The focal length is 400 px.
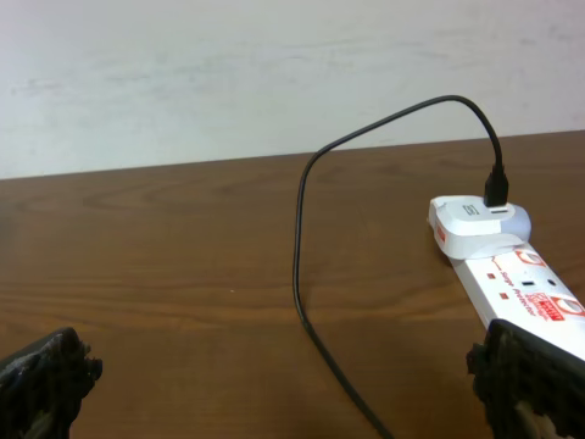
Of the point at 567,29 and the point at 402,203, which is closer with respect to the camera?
the point at 402,203

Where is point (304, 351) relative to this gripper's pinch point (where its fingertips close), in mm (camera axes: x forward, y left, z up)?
(208, -13, -67)

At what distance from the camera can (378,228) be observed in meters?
0.43

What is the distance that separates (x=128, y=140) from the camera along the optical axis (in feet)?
2.00

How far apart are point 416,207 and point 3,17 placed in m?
0.60

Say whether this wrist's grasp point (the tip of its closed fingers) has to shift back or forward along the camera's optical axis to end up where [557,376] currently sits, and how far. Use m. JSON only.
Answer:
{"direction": "back", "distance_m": 0.021}

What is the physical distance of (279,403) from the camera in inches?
10.58

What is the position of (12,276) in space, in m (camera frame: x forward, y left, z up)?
(0.423, 0.312, -0.063)

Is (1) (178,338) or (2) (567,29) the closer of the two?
(1) (178,338)

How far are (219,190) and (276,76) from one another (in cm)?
18.3

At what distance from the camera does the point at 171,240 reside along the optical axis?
450 mm

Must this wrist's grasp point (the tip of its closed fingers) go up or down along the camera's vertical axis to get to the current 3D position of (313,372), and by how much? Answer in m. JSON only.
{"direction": "down", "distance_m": 0.076}

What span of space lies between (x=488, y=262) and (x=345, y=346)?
0.14 metres

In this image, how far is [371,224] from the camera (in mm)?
436

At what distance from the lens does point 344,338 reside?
1.019ft

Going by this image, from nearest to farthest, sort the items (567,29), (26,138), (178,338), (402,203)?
(178,338) → (402,203) → (567,29) → (26,138)

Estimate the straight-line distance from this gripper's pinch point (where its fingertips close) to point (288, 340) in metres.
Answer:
0.23

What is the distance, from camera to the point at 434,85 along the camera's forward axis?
0.57 m

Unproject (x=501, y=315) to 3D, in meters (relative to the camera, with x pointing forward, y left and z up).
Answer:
(0.286, -0.148, -0.068)

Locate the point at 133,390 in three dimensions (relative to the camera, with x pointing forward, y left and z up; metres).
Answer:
(0.286, 0.117, -0.126)

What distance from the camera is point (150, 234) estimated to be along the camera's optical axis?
46.5 cm

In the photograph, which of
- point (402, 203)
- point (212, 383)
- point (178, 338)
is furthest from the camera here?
point (402, 203)

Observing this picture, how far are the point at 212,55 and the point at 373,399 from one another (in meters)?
0.48

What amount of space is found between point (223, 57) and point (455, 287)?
0.42 m

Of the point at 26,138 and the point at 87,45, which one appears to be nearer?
the point at 87,45

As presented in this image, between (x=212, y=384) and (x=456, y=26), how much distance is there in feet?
1.72

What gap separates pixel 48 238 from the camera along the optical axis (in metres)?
0.48
